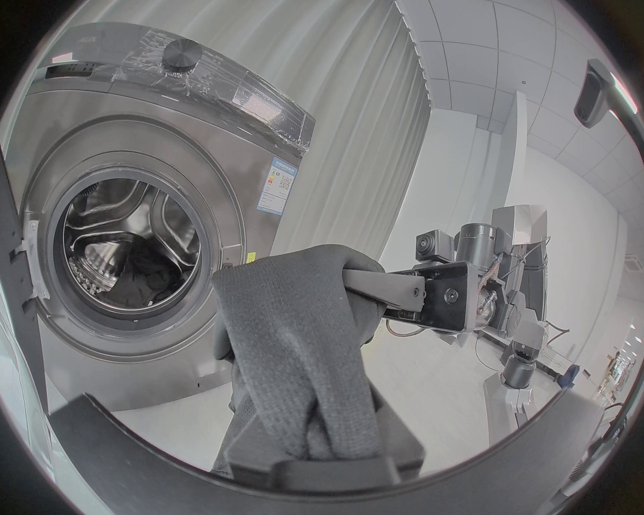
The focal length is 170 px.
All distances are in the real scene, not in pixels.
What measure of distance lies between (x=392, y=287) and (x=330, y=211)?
44.03 inches

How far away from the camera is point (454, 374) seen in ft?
2.968

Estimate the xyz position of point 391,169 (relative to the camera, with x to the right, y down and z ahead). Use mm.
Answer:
(732, -918, 1622)

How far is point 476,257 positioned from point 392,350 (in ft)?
3.601

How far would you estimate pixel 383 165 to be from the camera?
57.20 inches

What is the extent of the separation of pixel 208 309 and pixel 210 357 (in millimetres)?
166

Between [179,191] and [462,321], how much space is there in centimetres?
37.1

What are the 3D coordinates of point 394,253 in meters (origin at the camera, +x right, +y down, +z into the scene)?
(1.052, -0.048, 2.400)

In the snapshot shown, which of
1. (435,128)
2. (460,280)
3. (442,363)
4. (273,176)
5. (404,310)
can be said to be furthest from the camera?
(435,128)

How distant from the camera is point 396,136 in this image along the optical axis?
4.665 feet

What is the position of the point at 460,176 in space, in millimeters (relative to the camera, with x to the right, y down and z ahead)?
(1894, -1099, 1853)

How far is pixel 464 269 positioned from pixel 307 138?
36.9 centimetres

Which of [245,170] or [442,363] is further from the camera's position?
[442,363]

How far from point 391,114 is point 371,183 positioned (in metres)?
0.668

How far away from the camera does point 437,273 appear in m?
0.123

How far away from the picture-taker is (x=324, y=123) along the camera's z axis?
82.8 cm

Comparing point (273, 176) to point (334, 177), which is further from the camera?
point (334, 177)

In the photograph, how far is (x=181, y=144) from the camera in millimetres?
187

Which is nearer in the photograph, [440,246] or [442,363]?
[440,246]

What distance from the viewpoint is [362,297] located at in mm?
121

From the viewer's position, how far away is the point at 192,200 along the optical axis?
239 millimetres

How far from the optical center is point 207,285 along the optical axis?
0.318 meters

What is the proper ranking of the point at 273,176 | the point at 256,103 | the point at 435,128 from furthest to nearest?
the point at 435,128 → the point at 273,176 → the point at 256,103
